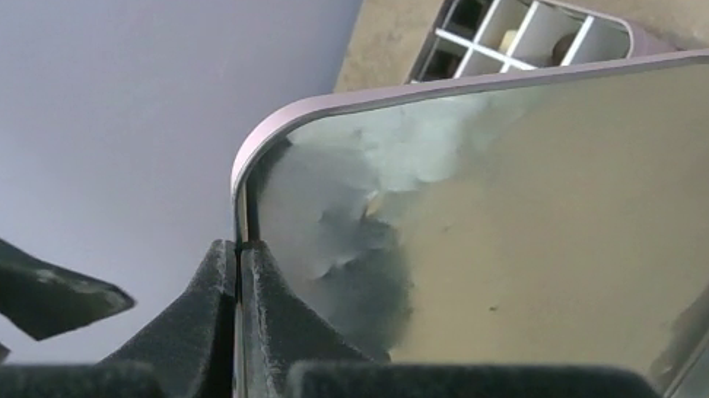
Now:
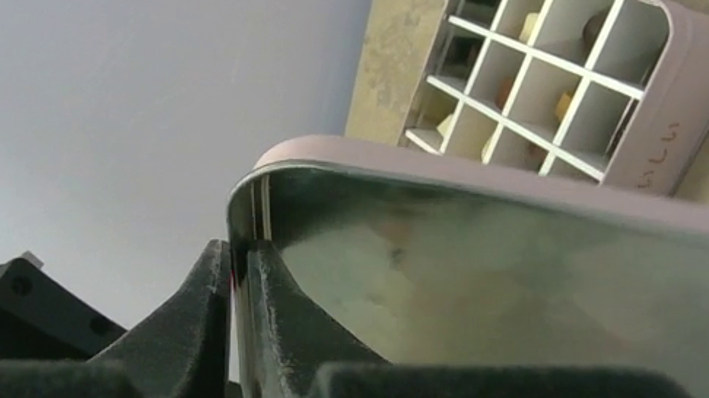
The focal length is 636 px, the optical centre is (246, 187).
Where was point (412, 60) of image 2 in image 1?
[391, 72]
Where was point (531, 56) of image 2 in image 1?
[509, 64]
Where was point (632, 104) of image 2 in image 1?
hidden
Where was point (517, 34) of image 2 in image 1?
[496, 47]
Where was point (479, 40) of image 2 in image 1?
[460, 52]
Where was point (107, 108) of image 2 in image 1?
[99, 85]
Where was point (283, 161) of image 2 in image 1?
moved
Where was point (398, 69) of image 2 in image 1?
[378, 79]
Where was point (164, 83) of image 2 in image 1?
[156, 69]
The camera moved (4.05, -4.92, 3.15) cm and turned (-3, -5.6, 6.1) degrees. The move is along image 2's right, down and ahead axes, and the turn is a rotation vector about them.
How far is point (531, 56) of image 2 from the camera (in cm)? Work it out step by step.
Same point in image 1: (509, 64)
Lens distortion: small
Without the rotation = (509, 64) rotated by (3, 5.6, -6.1) degrees = (571, -10)
Parallax in y = -10 - 56 = -66 px
Pixels from centre = -10 - 187 = -197 px
Depth = (focal length * move down - pixels from centre * move ahead) / parallax = (636 * (-4.92) - (-197) * 3.15) / (-66) = (-3129.12 - (-620.55)) / (-66) = -2508.57 / (-66) = 38.0 cm
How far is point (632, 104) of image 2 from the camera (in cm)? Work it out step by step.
Same point in image 1: hidden, so can't triangulate
Depth by eye: about 33.6 cm
